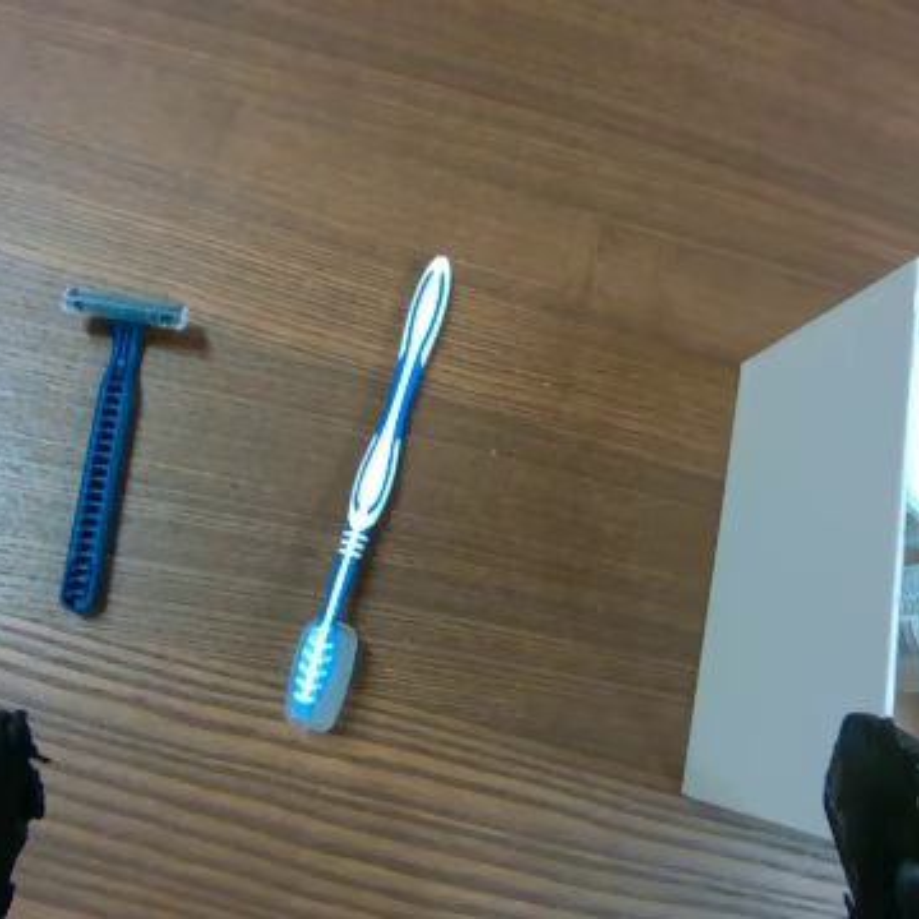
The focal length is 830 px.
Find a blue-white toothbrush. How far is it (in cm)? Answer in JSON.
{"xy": [322, 664], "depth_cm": 27.5}
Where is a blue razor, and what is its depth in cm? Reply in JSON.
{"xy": [136, 315], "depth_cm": 29.5}
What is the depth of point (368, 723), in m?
0.294
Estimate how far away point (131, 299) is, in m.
0.296
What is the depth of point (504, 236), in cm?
35.3
